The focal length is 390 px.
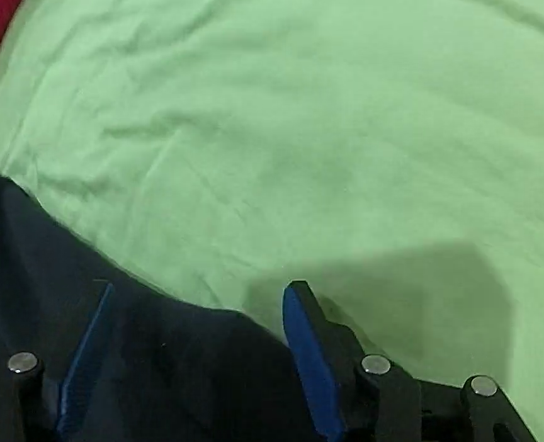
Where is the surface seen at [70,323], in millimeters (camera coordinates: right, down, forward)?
(-51, 28, 89)

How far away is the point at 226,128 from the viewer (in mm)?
152

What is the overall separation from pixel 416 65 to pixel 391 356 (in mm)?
93

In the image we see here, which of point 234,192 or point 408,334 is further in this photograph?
point 234,192

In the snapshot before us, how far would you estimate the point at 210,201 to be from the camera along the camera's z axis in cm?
15.3

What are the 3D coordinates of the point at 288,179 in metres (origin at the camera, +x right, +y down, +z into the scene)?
(0.006, -0.015, 0.136)

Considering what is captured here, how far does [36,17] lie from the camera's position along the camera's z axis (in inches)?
11.33

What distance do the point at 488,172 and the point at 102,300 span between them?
121 mm

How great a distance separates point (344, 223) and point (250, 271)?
0.039 meters

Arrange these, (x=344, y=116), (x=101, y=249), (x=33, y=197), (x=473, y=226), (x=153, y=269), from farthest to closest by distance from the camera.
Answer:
1. (x=33, y=197)
2. (x=101, y=249)
3. (x=153, y=269)
4. (x=344, y=116)
5. (x=473, y=226)

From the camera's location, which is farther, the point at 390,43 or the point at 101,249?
the point at 101,249

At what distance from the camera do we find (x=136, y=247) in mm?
172

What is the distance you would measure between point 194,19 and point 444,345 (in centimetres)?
17.5

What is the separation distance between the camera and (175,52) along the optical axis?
17.3 centimetres

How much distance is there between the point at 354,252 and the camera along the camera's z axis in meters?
0.122

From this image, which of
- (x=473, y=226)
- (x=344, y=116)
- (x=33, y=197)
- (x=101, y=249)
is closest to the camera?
(x=473, y=226)

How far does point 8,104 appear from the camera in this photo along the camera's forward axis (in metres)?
0.283

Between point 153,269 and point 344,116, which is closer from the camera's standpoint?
point 344,116

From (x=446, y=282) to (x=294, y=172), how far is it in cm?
6.4

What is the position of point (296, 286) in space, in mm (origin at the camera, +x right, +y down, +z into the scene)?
(8, 20, 116)

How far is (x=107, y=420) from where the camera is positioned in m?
0.143

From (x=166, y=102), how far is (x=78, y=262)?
8.9cm

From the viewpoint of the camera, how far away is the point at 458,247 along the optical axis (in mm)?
107
